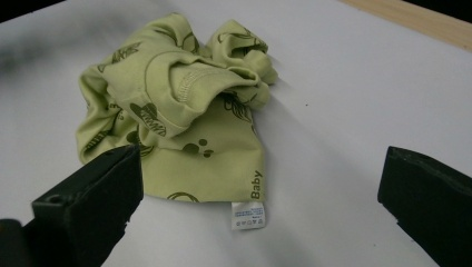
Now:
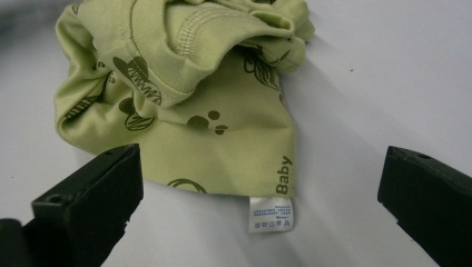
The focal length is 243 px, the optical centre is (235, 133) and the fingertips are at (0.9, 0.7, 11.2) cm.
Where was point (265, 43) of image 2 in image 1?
[238, 90]
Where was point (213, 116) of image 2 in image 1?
[202, 143]
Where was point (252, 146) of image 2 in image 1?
[232, 164]
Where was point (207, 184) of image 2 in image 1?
[199, 194]
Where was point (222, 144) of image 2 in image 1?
[209, 164]
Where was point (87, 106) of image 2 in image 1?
[101, 138]
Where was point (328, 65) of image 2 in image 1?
[289, 101]
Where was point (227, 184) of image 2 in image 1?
[214, 193]
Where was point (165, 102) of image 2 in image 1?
[168, 134]
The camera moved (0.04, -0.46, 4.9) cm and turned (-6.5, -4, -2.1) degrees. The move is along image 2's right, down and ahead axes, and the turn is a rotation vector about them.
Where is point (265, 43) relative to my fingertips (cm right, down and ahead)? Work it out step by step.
Match in image 1: (238, 90)
Lens distortion: small
With the camera's turn undone = (238, 90) rotated by (6.5, 4, 2.1) degrees = (257, 61)
Disparity in y = 61 - 43 = 18 px
Pixels from centre = 61 - 133 = -72 px
Depth = (focal length * move down - pixels from centre * move ahead) / disparity = (243 * (-0.46) - (-72) * 4.9) / 18 = (-111.78 - (-352.8)) / 18 = 241.02 / 18 = 13.4 cm
Right of the camera = (x - centre x) * depth / focal length = (265 - 235) * 13.4 / 243 = 1.7 cm
Down from the camera = (y - centre y) * depth / focal length = (43 - 133) * 13.4 / 243 = -5.0 cm
From the fingertips = (right, down, depth) - fingertips = (1.7, -5.0, 13.4) - (0.9, 0.7, 11.2) = (0.8, -5.7, 2.2) cm
Would the fingertips close on that exact spot? no
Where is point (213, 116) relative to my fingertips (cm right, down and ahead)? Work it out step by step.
Match in image 1: (202, 143)
Lens distortion: small
With the camera's turn undone = (202, 143) rotated by (6.5, 4, 2.1) degrees = (219, 115)
Disparity in x = 219 - 213 = 6 px, too small to triangulate
Depth ≈ 14.0 cm
Right of the camera = (x - centre x) * depth / focal length = (213 - 235) * 14.0 / 243 = -1.3 cm
Down from the camera = (y - centre y) * depth / focal length = (116 - 133) * 14.0 / 243 = -1.0 cm
From the fingertips = (right, down, depth) - fingertips = (-1.3, -1.0, 14.0) - (0.9, 0.7, 11.2) = (-2.2, -1.7, 2.8) cm
Would the fingertips close on that exact spot? no
